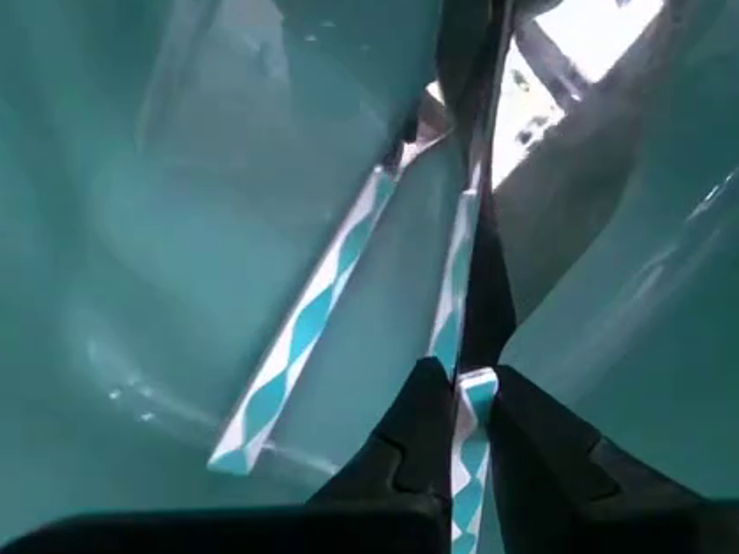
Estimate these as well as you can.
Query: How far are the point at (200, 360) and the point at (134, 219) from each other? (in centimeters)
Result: 5.5
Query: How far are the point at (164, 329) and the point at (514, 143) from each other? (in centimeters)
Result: 12.8
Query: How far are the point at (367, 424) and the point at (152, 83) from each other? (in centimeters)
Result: 12.9
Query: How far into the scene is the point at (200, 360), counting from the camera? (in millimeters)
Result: 203
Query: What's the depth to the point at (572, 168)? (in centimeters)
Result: 14.9
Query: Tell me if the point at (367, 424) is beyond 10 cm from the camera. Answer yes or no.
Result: Yes.
